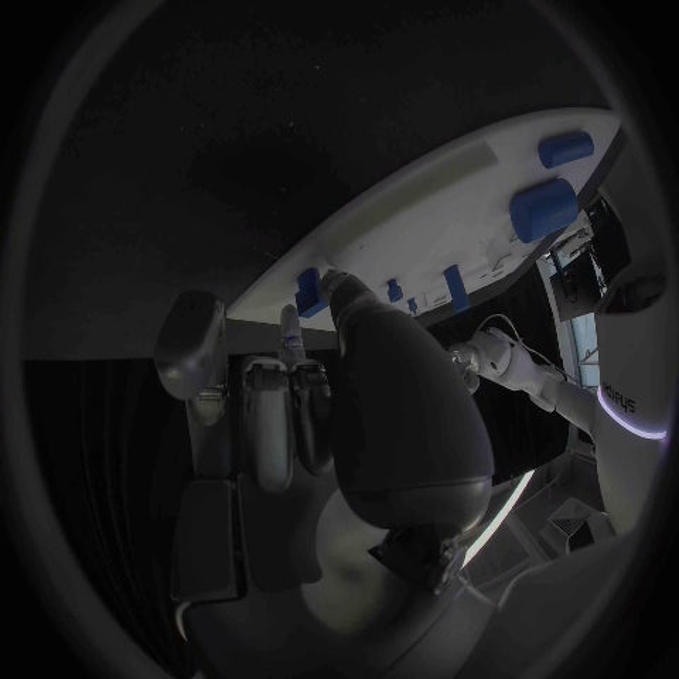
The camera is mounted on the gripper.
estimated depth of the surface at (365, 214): 3.8 inches
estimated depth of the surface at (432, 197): 3.1 inches
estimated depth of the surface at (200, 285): 4.7 inches
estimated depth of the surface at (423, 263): 5.8 inches
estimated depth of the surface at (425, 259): 5.6 inches
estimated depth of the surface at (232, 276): 5.0 inches
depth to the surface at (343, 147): 2.7 inches
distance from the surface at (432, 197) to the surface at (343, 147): 1.9 inches
